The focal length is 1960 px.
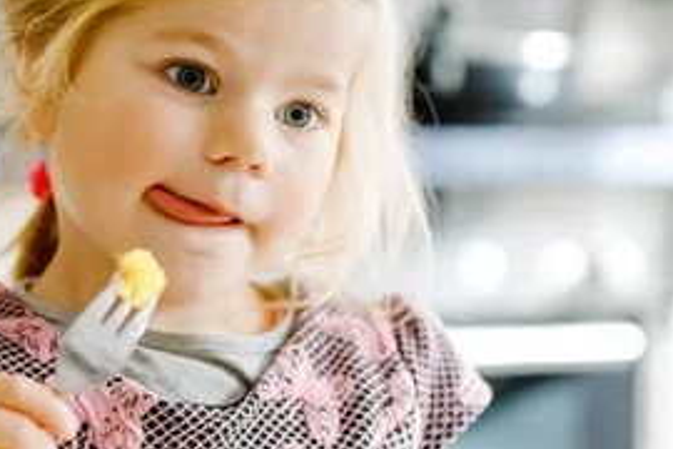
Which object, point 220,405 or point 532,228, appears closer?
point 220,405

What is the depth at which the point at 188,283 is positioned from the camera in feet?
3.46

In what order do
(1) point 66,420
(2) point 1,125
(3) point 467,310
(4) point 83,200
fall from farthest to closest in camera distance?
(3) point 467,310, (2) point 1,125, (4) point 83,200, (1) point 66,420

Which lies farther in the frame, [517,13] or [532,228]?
[517,13]

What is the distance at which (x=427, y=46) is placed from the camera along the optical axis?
251 cm

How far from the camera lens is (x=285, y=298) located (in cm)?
122

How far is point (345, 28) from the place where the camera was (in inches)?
42.4

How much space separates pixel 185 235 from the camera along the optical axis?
40.8 inches

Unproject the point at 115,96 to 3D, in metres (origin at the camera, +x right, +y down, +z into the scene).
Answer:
(-0.12, -0.07, 1.04)

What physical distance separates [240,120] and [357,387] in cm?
21

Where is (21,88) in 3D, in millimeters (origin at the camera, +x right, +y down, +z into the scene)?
(-183, -79, 1132)

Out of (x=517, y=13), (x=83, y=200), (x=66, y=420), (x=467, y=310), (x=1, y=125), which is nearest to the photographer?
(x=66, y=420)

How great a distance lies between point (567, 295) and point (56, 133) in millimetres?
1371

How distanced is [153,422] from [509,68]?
1.46 m

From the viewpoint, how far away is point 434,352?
1201 mm

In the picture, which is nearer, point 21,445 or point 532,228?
point 21,445

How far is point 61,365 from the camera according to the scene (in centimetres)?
77

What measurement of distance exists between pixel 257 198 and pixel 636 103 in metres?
1.81

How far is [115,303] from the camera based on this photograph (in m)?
0.80

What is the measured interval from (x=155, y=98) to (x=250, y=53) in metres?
0.06

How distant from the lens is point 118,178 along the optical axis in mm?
1038

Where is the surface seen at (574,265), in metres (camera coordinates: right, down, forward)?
(0.29, 0.05, 2.38)

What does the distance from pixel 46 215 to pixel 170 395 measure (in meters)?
0.18
